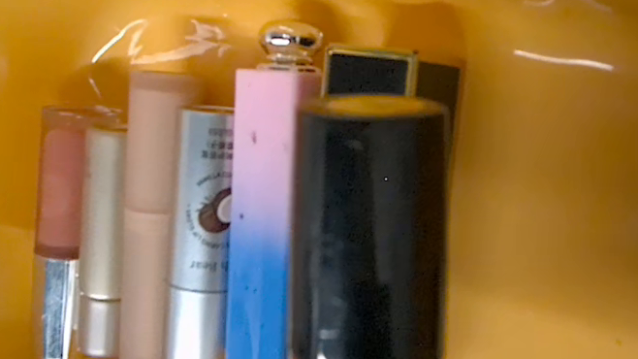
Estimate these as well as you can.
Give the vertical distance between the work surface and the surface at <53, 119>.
It's 21 mm up.
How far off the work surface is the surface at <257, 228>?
Its height is 22 mm.
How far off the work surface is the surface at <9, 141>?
Its height is 27 mm.
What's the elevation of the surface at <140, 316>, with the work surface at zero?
Its height is 21 mm.
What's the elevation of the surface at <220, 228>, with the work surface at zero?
It's 22 mm up.
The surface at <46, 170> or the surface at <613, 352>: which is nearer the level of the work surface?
The surface at <613, 352> is lower.
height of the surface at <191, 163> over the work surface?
Its height is 24 mm.
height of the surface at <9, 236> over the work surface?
It's 26 mm up.
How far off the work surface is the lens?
The camera is at 138 mm.
